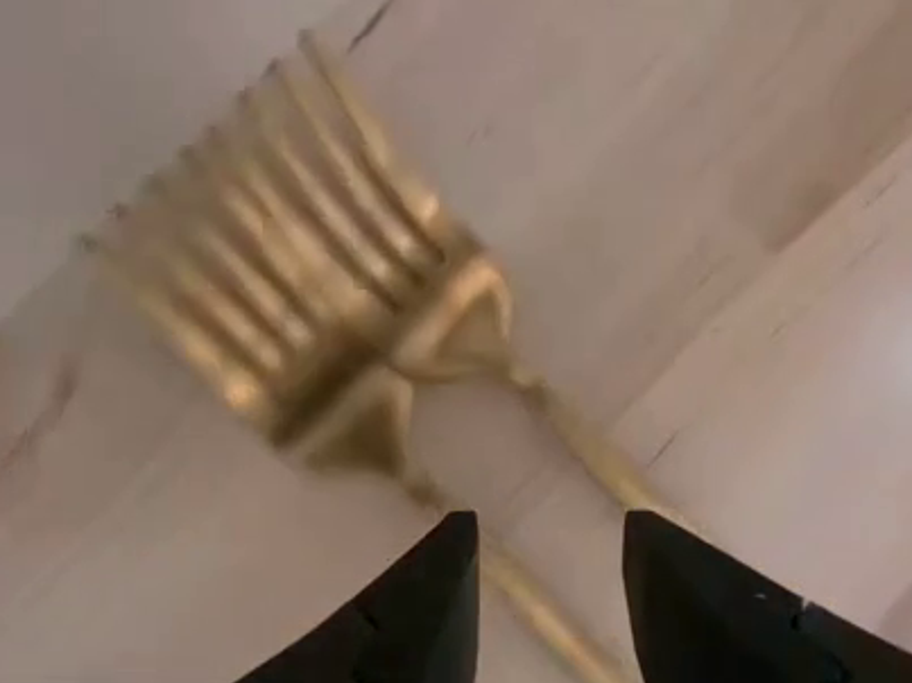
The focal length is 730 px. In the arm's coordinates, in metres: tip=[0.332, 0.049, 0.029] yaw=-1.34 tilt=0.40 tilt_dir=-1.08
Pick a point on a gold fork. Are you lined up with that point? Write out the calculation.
Gold fork: pixel (279, 258)
Where the gripper would land: (466, 455)
Gap right in the image ≈ -0.033 m
Gap up in the image ≈ 0.039 m
Image right, in the arm's axes = (cos(yaw), sin(yaw)) = (cos(-1.34), sin(-1.34)) = (0.229, -0.973)
Image up, in the arm's axes = (-sin(yaw), cos(yaw)) = (0.973, 0.229)
Move = gap right × image right + gap up × image up = -0.033 × (0.229, -0.973) + 0.039 × (0.973, 0.229) = (0.030, 0.041) m
New position = tip + move = (0.332, 0.049) + (0.030, 0.041) = (0.362, 0.090) m
Distance to move = √(0.030² + 0.041²) = 0.051 m
Lined up (within 0.02 m)? 0.051 ≥ 0.02, so no
